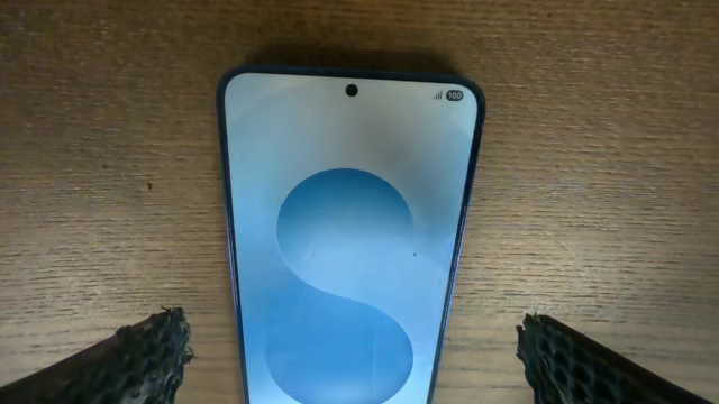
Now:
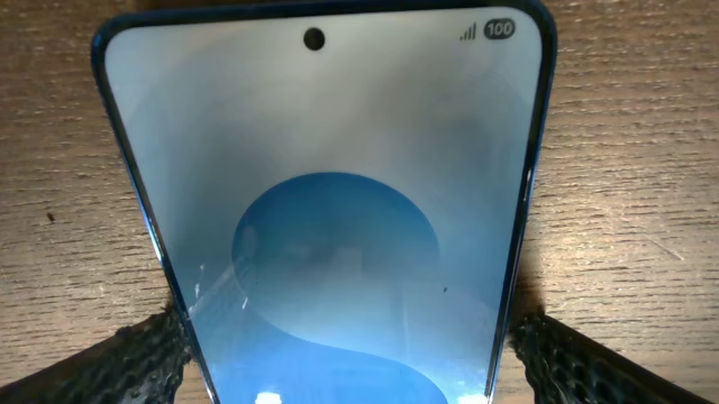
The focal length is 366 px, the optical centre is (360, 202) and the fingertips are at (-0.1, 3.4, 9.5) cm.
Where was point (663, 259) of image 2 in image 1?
[557, 250]
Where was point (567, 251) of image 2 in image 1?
[497, 239]
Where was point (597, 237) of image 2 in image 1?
[515, 230]
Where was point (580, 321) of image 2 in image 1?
[506, 293]
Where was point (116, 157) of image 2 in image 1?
[206, 148]
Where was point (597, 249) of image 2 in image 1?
[515, 239]
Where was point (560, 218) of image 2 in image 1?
[491, 215]
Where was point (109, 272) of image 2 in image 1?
[179, 230]
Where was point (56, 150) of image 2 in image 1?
[167, 140]
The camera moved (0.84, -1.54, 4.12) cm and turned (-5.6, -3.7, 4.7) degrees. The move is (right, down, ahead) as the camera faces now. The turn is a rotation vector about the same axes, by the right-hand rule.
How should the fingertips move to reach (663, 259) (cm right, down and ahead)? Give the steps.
Match in image 1: (557, 250)
Lens distortion: small
With the camera's turn undone = (557, 250) rotated by (5.6, 3.7, -4.7) degrees = (589, 197)
Disparity in x = 589 − 663 = -74 px
Pixels from centre = 589 − 360 = 229 px
Depth = (focal length × move right − pixels from centre × move ahead) / disparity = (366 × 0.84 − 229 × 4.12) / (-74) = (307.44 − 943.48) / (-74) = -636.04 / (-74) = 8.6 cm
Right of the camera = (x − centre x) × depth / focal length = (663 − 360) × 8.6 / 366 = 7.1 cm
Down from the camera = (y − centre y) × depth / focal length = (259 − 202) × 8.6 / 366 = 1.3 cm
From the fingertips = (right, down, depth) − fingertips = (7.1, 1.3, 8.6) − (-0.1, 3.4, 9.5) = (7.2, -2.1, -0.9) cm
Would closing now pinch that exact spot? no
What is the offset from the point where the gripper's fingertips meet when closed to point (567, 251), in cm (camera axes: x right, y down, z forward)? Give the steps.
Match in image 1: (497, 239)
Lens distortion: small
With the camera's turn undone = (497, 239) rotated by (5.6, 3.7, -4.7) degrees = (525, 191)
Disparity in y = 191 − 251 = -60 px
Pixels from centre = 191 − 202 = -11 px
Depth = (focal length × move down − pixels from centre × move ahead) / disparity = (366 × (-1.54) − (-11) × 4.12) / (-60) = (-563.64 − (-45.32)) / (-60) = -518.32 / (-60) = 8.6 cm
Right of the camera = (x − centre x) × depth / focal length = (567 − 360) × 8.6 / 366 = 4.9 cm
Down from the camera = (y − centre y) × depth / focal length = (251 − 202) × 8.6 / 366 = 1.2 cm
From the fingertips = (right, down, depth) − fingertips = (4.9, 1.2, 8.6) − (-0.1, 3.4, 9.5) = (5.0, -2.2, -0.9) cm
Would closing now pinch that exact spot? no
